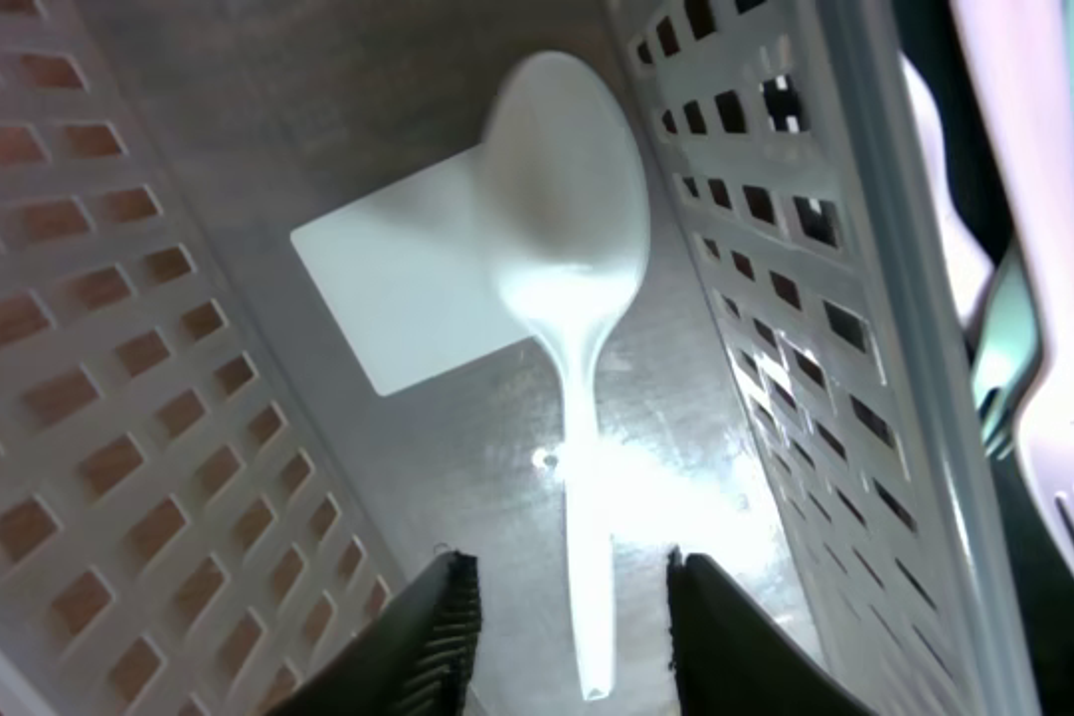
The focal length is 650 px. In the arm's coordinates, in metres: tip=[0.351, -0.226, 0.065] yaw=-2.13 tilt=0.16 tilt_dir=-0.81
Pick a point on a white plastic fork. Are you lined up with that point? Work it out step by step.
White plastic fork: pixel (1067, 426)
Going straight down, the gripper lands at: (551, 401)
Gap right in the picture: about 0.123 m
Gap up in the picture: about 0.001 m
Picture right, in the arm's axes = (cos(yaw), sin(yaw)) = (cos(-2.13), sin(-2.13)) = (-0.531, -0.848)
Picture up, in the arm's axes = (-sin(yaw), cos(yaw)) = (0.848, -0.531)
Move = gap right * picture right + gap up * picture up = 0.123 * (-0.531, -0.848) + 0.001 * (0.848, -0.531) = (-0.064, -0.105) m
New position = tip + move = (0.351, -0.226) + (-0.064, -0.105) = (0.287, -0.331) m
Distance to move = sqrt((-0.064)^2 + (-0.105)^2) = 0.123 m
Lined up (within 0.02 m)? 0.123 >= 0.02, so no
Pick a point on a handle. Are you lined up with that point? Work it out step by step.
Handle: pixel (1009, 28)
Going straight down, the gripper lands at: (551, 401)
Gap right in the picture: about 0.090 m
Gap up in the picture: about 0.086 m
Picture right, in the arm's axes = (cos(yaw), sin(yaw)) = (cos(-2.13), sin(-2.13)) = (-0.531, -0.848)
Picture up, in the arm's axes = (-sin(yaw), cos(yaw)) = (0.848, -0.531)
Move = gap right * picture right + gap up * picture up = 0.090 * (-0.531, -0.848) + 0.086 * (0.848, -0.531) = (0.025, -0.122) m
New position = tip + move = (0.351, -0.226) + (0.025, -0.122) = (0.376, -0.348) m
Distance to move = sqrt(0.025^2 + (-0.122)^2) = 0.125 m
Lined up (within 0.02 m)? 0.125 >= 0.02, so no
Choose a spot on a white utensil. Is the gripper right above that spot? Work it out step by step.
White utensil: pixel (563, 176)
Going straight down, the gripper lands at: (551, 401)
Gap right in the picture: about 0.004 m
Gap up in the picture: about 0.057 m
Picture right, in the arm's axes = (cos(yaw), sin(yaw)) = (cos(-2.13), sin(-2.13)) = (-0.531, -0.848)
Picture up, in the arm's axes = (-sin(yaw), cos(yaw)) = (0.848, -0.531)
Move = gap right * picture right + gap up * picture up = 0.004 * (-0.531, -0.848) + 0.057 * (0.848, -0.531) = (0.046, -0.034) m
New position = tip + move = (0.351, -0.226) + (0.046, -0.034) = (0.397, -0.260) m
Distance to move = sqrt(0.046^2 + (-0.034)^2) = 0.057 m
Lined up (within 0.02 m)? 0.057 >= 0.02, so no
